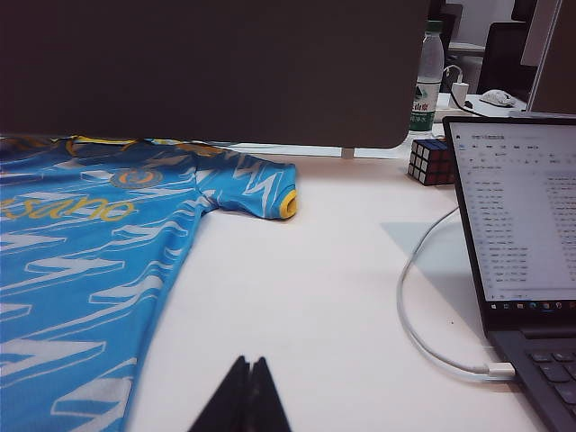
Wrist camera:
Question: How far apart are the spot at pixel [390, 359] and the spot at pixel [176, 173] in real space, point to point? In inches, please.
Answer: 18.3 in

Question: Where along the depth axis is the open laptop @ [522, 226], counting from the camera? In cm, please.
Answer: 36.2 cm

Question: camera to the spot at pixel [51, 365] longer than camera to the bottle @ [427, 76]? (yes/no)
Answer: No

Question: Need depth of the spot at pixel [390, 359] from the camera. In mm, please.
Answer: 326 mm

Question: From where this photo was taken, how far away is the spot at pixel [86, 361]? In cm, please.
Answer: 30.7 cm

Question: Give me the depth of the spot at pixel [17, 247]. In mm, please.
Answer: 441 mm

